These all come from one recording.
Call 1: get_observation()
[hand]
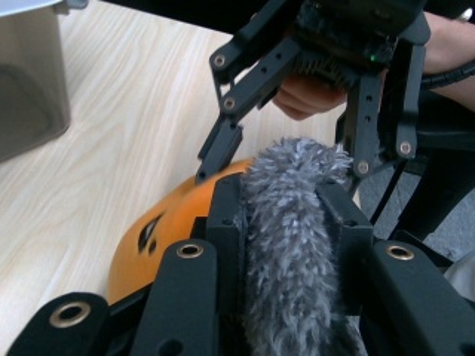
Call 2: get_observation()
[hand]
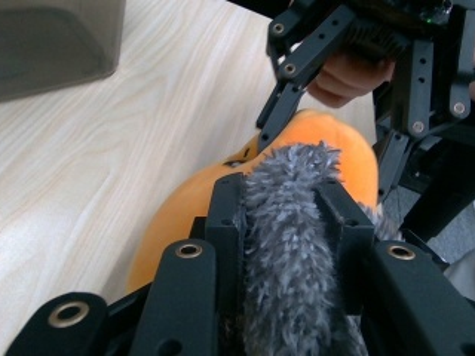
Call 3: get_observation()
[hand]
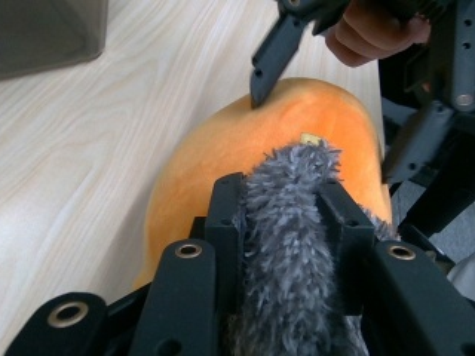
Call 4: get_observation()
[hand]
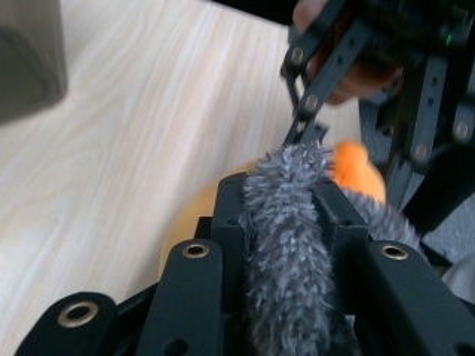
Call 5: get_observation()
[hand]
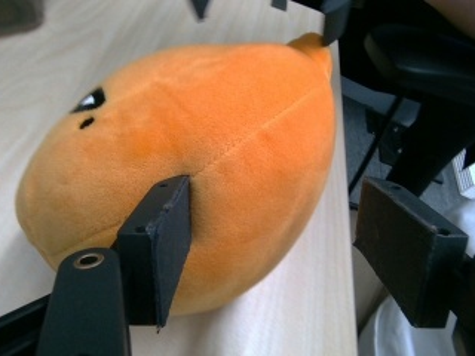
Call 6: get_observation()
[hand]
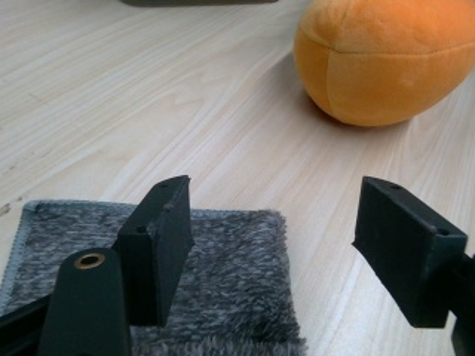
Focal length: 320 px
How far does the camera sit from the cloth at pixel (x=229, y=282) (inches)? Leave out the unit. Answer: 5.7
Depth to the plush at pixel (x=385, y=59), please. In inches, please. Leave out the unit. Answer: 7.6
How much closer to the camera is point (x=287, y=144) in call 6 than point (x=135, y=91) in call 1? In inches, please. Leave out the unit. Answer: 3.8
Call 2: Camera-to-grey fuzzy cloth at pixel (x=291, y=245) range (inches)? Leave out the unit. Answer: 3.1
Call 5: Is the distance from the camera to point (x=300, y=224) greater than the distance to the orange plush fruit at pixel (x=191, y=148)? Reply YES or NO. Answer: YES
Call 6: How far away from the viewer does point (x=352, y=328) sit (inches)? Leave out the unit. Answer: 6.5
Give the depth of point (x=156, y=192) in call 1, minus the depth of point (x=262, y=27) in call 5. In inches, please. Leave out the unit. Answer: -4.0
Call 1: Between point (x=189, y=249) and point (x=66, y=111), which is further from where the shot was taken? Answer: point (x=66, y=111)
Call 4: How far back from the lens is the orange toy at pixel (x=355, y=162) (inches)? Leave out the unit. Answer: 4.7
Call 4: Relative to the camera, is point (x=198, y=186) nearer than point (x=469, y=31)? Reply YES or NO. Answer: NO
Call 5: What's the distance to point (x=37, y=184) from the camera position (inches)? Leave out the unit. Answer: 3.8
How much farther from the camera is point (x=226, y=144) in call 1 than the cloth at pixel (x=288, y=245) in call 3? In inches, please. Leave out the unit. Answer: 2.8
